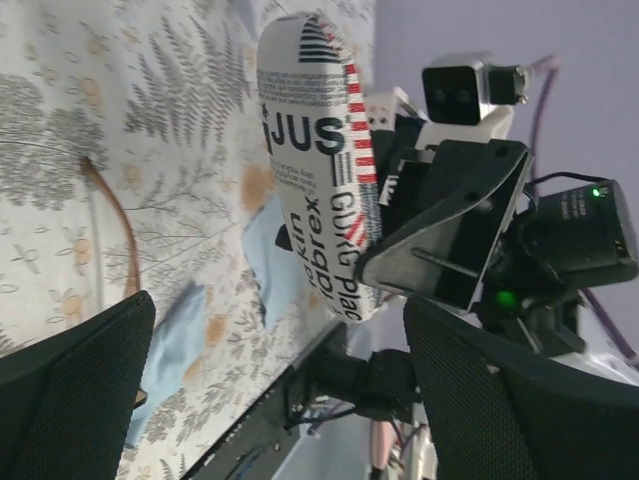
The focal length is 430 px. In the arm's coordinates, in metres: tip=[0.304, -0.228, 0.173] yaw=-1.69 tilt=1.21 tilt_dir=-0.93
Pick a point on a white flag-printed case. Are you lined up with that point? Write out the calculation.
White flag-printed case: pixel (309, 79)
Going straight down, the gripper lands at: (3, 254)
Error right in the image ≈ 0.039 m
Error up in the image ≈ 0.080 m
Image right, in the arm's axes = (cos(yaw), sin(yaw)) = (cos(-1.69), sin(-1.69)) = (-0.119, -0.993)
Image up, in the arm's axes = (-sin(yaw), cos(yaw)) = (0.993, -0.119)
Move = error right × image right + error up × image up = 0.039 × (-0.119, -0.993) + 0.080 × (0.993, -0.119) = (0.075, -0.048) m
Target = tip + move = (0.304, -0.228) + (0.075, -0.048) = (0.379, -0.276) m
Length of the move = √(0.075² + (-0.048)²) = 0.089 m
Lined up (within 0.02 m)? 0.089 ≥ 0.02, so no
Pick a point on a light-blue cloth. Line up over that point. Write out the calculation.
Light-blue cloth: pixel (273, 262)
Going straight down, the gripper lands at: (3, 254)
Error right in the image ≈ 0.280 m
Error up in the image ≈ -0.056 m
Image right, in the arm's axes = (cos(yaw), sin(yaw)) = (cos(-1.69), sin(-1.69)) = (-0.119, -0.993)
Image up, in the arm's axes = (-sin(yaw), cos(yaw)) = (0.993, -0.119)
Move = error right × image right + error up × image up = 0.280 × (-0.119, -0.993) + (-0.056) × (0.993, -0.119) = (-0.089, -0.271) m
Target = tip + move = (0.304, -0.228) + (-0.089, -0.271) = (0.215, -0.499) m
Length of the move = √((-0.089)² + (-0.271)²) = 0.285 m
Lined up before moving (within 0.02 m)? 0.285 ≥ 0.02, so no
